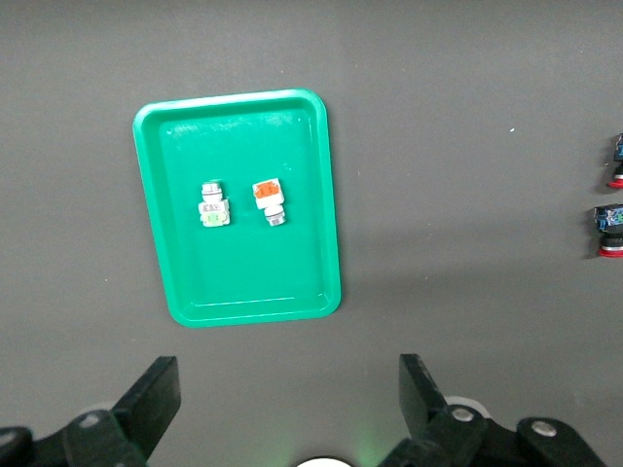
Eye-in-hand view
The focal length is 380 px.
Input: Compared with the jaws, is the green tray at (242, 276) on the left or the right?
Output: Left.
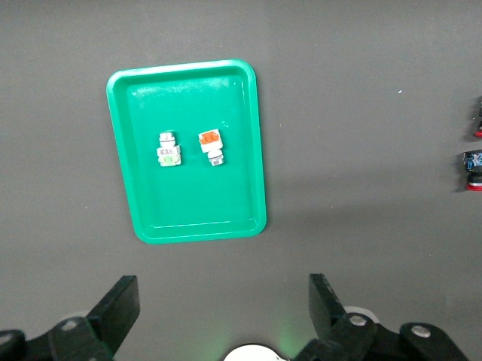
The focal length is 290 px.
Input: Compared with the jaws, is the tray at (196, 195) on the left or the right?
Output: Left.
